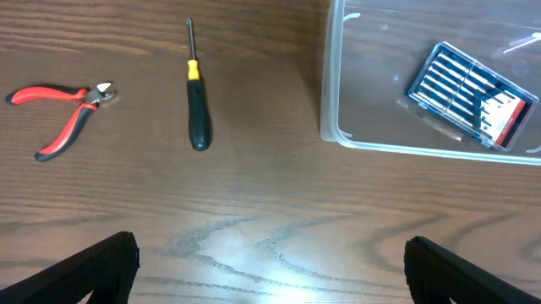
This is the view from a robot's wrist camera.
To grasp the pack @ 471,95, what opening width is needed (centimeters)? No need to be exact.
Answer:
8 centimeters.
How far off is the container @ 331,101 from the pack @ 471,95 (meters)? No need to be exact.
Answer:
0.17 meters.
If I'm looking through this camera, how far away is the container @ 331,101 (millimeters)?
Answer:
317 millimeters.
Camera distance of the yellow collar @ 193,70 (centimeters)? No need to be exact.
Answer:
31 centimeters.
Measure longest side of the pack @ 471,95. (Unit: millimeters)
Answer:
142 millimeters.
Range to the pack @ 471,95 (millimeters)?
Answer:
324 millimeters.
